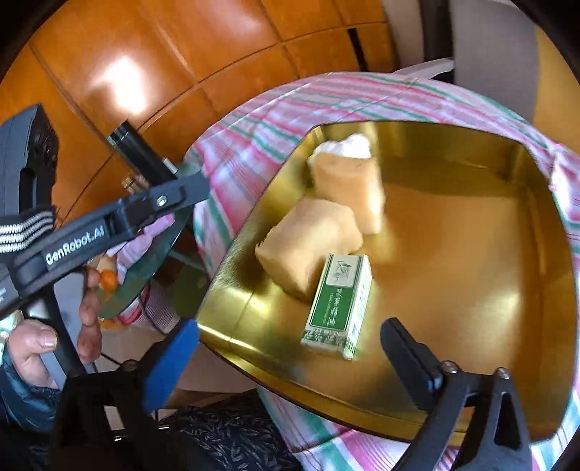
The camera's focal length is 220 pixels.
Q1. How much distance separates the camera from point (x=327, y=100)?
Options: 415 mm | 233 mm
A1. 415 mm

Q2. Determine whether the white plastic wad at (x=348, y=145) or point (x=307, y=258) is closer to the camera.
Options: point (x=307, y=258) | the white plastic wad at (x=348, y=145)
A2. point (x=307, y=258)

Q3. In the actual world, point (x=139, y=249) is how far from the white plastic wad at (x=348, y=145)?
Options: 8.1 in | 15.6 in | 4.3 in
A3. 15.6 in

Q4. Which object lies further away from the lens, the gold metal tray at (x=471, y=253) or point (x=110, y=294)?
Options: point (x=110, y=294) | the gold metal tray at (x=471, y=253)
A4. point (x=110, y=294)

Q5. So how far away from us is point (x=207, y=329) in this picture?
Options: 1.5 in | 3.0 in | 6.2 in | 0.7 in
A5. 6.2 in

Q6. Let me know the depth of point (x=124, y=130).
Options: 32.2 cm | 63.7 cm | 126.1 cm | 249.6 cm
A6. 32.2 cm

